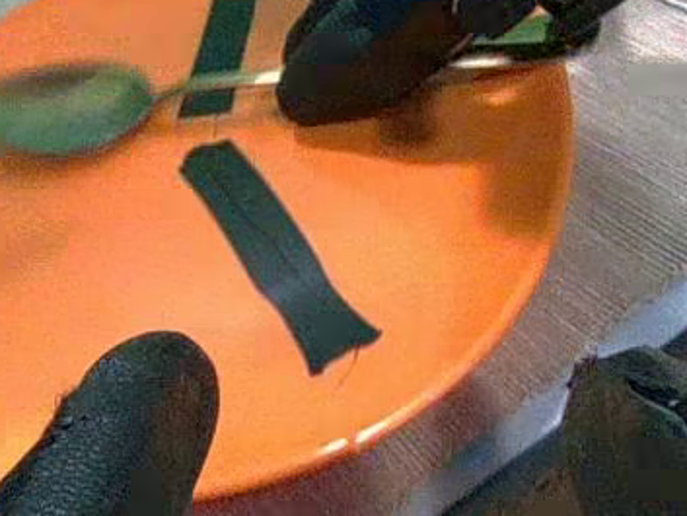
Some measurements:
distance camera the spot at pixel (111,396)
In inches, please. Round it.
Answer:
approximately 3 in
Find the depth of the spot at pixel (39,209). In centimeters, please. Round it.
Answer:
approximately 23 cm
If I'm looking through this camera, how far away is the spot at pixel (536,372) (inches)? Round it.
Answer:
approximately 7 in
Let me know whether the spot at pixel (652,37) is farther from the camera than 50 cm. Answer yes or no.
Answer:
no
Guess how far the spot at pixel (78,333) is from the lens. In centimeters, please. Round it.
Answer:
approximately 19 cm
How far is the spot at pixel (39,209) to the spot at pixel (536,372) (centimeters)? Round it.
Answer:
approximately 15 cm
